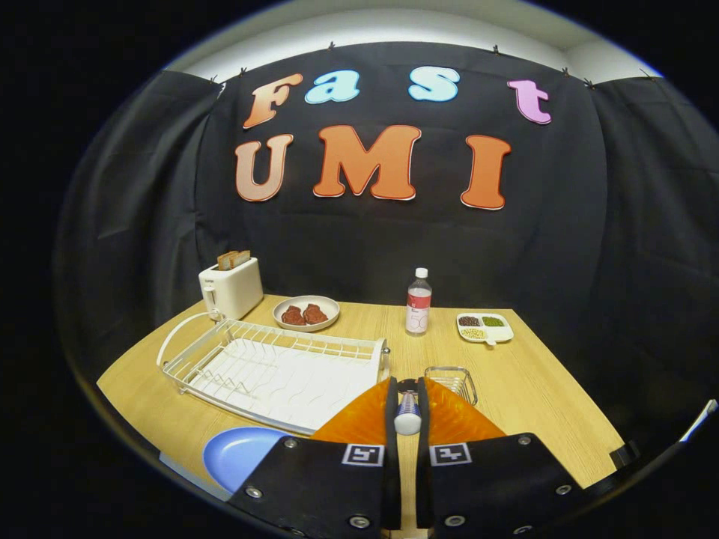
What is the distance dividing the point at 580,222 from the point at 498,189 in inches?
13.54

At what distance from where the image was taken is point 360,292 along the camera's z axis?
838 millimetres

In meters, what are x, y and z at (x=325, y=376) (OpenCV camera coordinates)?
(-0.073, 0.230, 0.423)

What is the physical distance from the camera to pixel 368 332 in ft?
1.999

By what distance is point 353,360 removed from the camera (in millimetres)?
474

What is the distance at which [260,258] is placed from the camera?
899 mm

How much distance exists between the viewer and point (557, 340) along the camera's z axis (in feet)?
2.255

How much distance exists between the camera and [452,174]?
2.173 feet

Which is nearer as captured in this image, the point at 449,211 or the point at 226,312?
the point at 226,312

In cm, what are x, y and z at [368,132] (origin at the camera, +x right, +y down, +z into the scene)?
(0.7, -50.6, 67.4)

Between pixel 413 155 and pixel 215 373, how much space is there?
0.833 meters

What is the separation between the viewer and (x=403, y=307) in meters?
0.749

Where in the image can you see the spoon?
[407,416]

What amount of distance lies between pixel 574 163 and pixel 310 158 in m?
0.925

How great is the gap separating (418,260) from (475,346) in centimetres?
36.6

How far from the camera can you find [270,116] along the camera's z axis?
2.355ft

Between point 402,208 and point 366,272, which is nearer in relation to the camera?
point 402,208

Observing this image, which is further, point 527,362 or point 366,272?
point 366,272

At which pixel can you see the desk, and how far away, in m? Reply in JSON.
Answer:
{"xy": [541, 389], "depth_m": 0.313}
